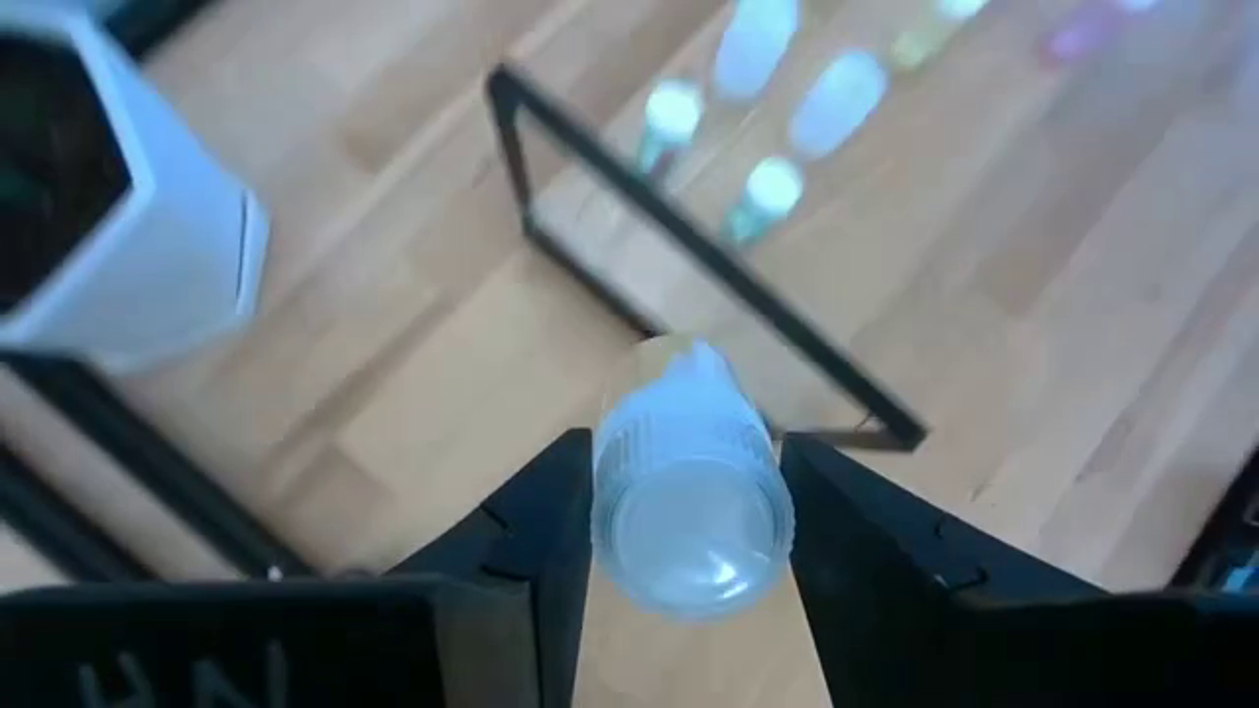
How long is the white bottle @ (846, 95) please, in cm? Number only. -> 6.3
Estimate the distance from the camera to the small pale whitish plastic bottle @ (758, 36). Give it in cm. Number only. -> 32.3
